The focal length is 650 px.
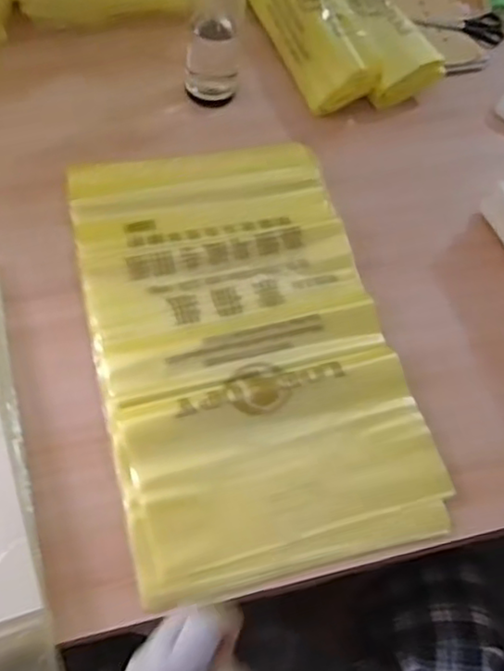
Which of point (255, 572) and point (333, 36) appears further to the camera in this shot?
point (333, 36)

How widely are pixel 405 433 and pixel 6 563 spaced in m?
0.38

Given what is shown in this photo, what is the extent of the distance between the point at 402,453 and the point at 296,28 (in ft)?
1.88

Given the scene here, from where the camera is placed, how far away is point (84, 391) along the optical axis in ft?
2.06

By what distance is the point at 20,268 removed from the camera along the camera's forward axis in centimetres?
68.8

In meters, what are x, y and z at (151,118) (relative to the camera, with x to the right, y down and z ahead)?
(-0.131, -0.278, 0.840)

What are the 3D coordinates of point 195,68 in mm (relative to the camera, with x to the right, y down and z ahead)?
(-73, -330, 820)

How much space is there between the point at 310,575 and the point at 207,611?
152 millimetres

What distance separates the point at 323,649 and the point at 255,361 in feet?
1.89

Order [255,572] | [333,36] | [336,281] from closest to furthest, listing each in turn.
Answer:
[255,572]
[336,281]
[333,36]

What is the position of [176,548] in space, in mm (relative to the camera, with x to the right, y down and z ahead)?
(-66, 185, 546)

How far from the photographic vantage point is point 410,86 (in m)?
0.85

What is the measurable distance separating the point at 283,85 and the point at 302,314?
13.75 inches

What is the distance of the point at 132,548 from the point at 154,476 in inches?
2.57

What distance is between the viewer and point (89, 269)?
68.4 cm

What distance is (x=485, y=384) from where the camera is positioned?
67.9 cm

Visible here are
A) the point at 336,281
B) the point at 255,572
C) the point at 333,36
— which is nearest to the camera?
the point at 255,572

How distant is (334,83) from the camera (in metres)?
0.81

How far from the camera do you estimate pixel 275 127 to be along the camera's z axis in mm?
841

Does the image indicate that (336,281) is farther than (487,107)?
No

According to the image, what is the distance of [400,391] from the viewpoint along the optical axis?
641 millimetres

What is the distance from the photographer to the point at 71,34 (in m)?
0.88

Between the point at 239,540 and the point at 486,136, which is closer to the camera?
the point at 239,540
